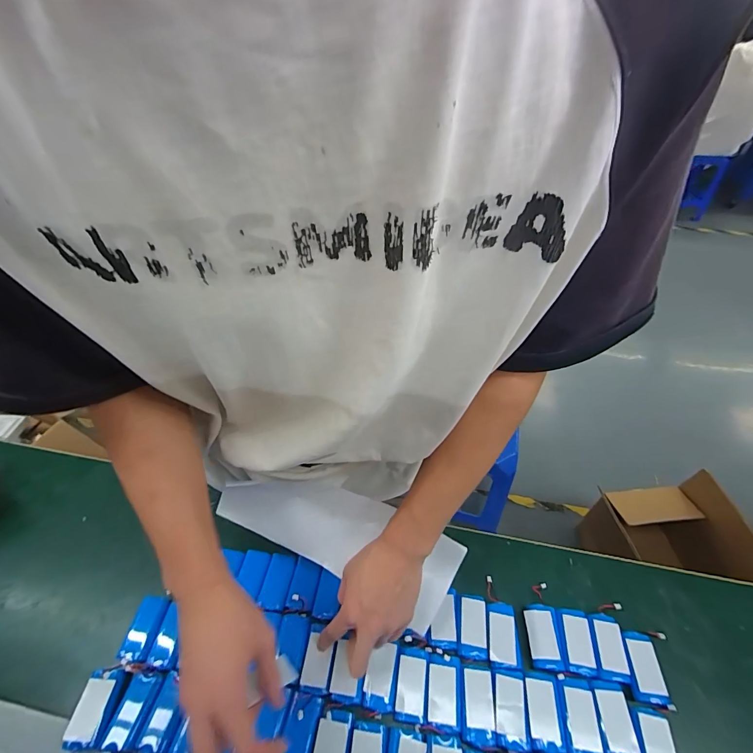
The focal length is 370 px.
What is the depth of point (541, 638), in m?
0.46
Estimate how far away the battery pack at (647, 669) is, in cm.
44.0
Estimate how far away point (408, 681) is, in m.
0.43
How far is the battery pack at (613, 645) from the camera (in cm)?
45.5
